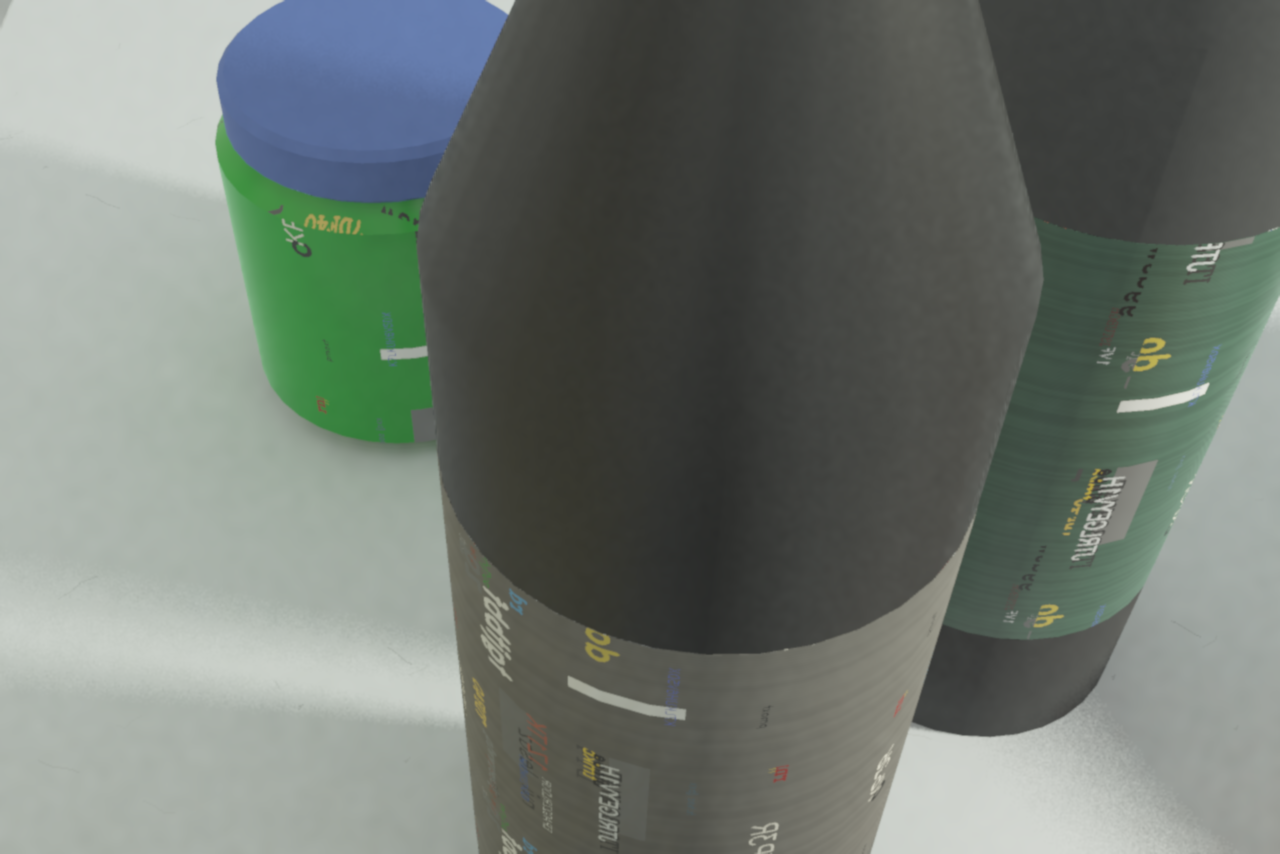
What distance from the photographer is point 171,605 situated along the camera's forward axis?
36.6cm

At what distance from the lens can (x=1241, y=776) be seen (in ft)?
1.124

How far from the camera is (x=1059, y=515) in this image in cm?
28.8

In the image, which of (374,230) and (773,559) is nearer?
(773,559)

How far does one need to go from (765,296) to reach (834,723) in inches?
2.99

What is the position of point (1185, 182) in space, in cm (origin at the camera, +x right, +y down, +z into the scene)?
(8.4, -3.8, 22.9)

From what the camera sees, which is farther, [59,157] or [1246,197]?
[59,157]

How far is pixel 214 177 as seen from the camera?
482 millimetres

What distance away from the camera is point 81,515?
1.261 ft

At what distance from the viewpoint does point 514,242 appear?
0.512ft

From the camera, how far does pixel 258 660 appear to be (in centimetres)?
35.6

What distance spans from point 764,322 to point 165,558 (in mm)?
267

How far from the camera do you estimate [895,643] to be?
0.194m

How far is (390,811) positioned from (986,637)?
13.7 centimetres

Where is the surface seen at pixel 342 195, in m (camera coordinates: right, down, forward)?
(-0.068, -0.053, 0.340)

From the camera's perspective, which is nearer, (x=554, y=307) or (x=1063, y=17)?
(x=554, y=307)

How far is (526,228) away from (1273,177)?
0.136m
